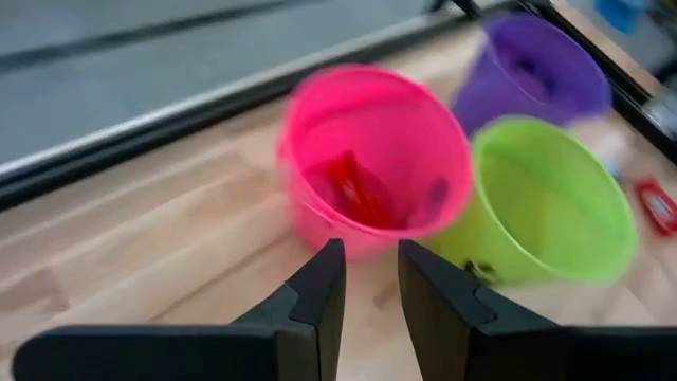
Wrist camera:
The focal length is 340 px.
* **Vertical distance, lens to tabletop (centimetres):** 31
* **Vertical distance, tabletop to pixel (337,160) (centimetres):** 2
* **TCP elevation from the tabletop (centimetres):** 21
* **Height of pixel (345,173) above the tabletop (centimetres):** 2
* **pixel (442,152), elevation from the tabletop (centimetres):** 9
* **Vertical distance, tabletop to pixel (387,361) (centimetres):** 0
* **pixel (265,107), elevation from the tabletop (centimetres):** 0
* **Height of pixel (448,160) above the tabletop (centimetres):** 9
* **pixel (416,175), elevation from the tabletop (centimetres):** 5
